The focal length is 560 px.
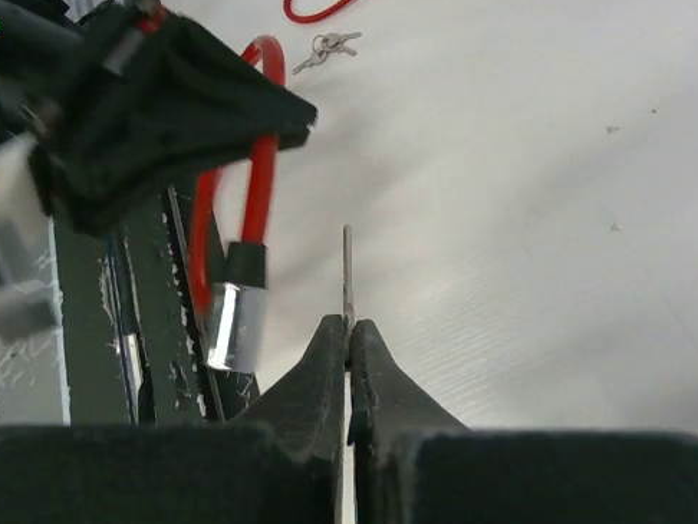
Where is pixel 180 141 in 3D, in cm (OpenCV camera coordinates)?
(-7.6, -5.4, 25.2)

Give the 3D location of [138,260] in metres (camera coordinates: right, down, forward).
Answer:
(-0.170, -0.001, 0.456)

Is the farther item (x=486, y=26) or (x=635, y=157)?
(x=486, y=26)

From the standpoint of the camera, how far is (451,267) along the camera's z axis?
1.105 feet

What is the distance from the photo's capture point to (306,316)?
371 millimetres

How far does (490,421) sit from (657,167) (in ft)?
0.54

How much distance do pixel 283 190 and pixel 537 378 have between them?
0.727ft

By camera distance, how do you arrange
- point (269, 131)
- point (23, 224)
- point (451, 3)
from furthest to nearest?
point (451, 3) > point (269, 131) > point (23, 224)

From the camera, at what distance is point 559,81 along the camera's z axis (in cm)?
34.6

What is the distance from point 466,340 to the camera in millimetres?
319

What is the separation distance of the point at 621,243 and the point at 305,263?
0.20m

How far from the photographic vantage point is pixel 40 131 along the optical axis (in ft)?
0.71

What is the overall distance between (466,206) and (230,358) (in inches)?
6.92

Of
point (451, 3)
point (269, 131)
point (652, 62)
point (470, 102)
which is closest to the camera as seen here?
point (269, 131)

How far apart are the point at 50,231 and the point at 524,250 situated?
42.2 cm

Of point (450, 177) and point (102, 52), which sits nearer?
point (102, 52)

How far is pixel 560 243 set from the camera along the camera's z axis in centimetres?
31.3

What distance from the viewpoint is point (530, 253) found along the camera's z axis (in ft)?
1.05

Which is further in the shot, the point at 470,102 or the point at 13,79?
the point at 470,102

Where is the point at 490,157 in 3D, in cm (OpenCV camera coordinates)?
(8.8, -6.5, 35.0)

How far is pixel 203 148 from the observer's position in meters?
0.28

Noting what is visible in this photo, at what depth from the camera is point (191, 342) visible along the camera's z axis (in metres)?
0.41

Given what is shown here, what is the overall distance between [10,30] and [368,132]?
0.23 meters
